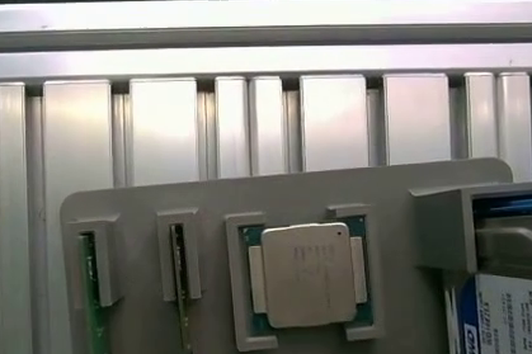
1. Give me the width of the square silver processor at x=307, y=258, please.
1.5 in
